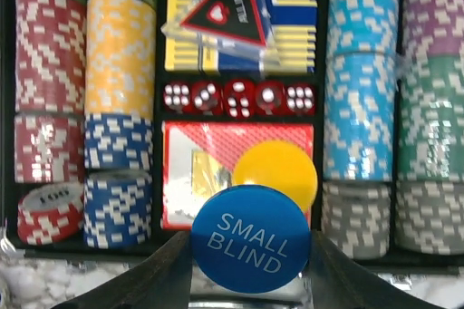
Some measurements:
Would you say the yellow disc located at <277, 164> or the blue disc located at <249, 234> is farther from the camera?
yellow disc
